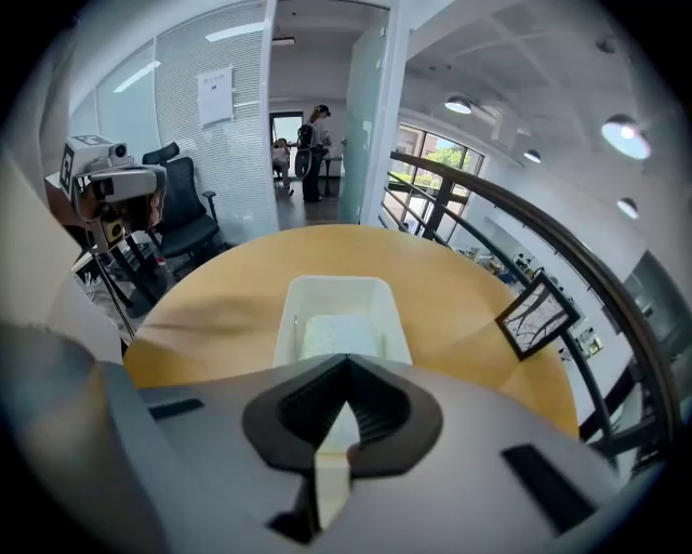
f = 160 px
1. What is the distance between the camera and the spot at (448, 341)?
About 247 mm
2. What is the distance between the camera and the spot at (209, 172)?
About 1013 mm
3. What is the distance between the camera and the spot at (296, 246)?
About 393 mm
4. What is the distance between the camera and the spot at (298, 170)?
About 2171 mm
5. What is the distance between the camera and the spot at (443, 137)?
About 3095 mm
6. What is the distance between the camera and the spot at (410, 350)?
About 237 mm
